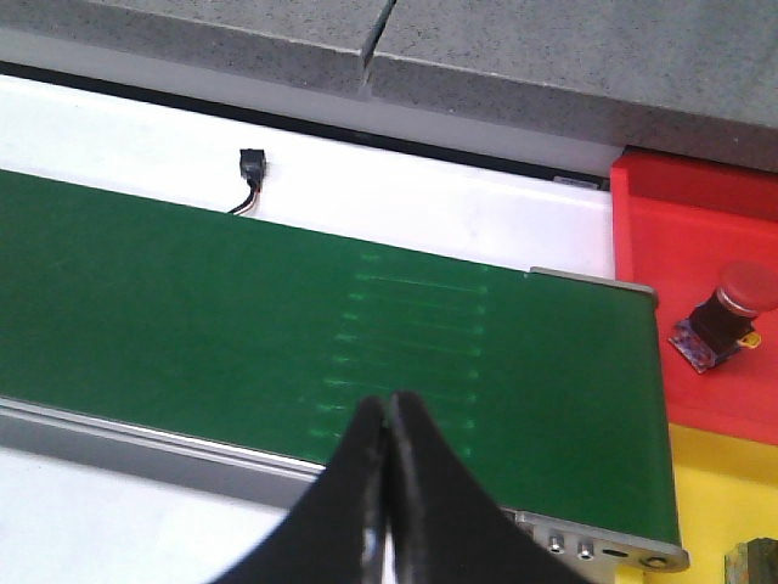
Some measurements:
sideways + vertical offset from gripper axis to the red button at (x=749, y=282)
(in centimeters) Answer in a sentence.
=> The alignment correction needed for the red button at (x=749, y=282) in the end effector's frame is 21.6 centimeters right and 6.1 centimeters down.
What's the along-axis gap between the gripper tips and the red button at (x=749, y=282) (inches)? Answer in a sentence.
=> Moving straight along its axis, the tool tip reaches the level of the red button at (x=749, y=282) after 9.7 inches.
